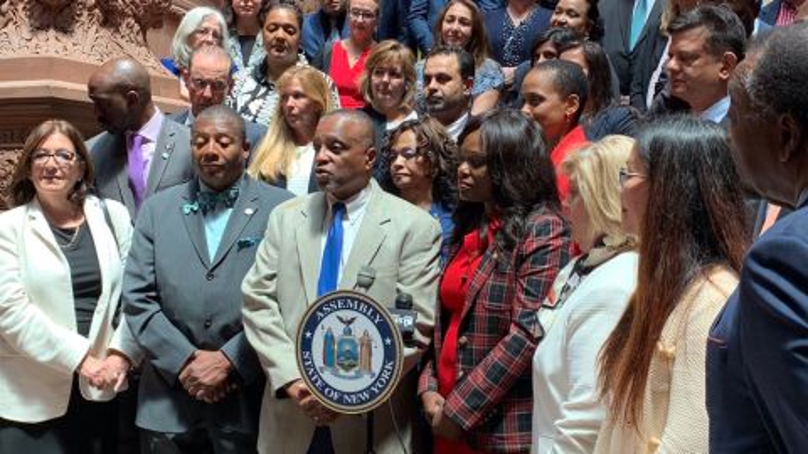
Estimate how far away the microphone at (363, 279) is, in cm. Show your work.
Edge pixels: (369, 266), (362, 292)
True size across the view: about 9.4 cm
Apparent size = sqrt((369 - 362)^2 + (292 - 266)^2) = 27 px
Focal length: about 1190 px
Distance = focal length * true size / apparent size = 1190 * 9.4 / 27 = 414.3 cm
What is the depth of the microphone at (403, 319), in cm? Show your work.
Edge pixels: (398, 292), (414, 346)
True size across the view: about 18.8 cm
Apparent size = sqrt((414 - 398)^2 + (346 - 292)^2) = 56 px
Distance = focal length * true size / apparent size = 1190 * 18.8 / 56 = 399.5 cm
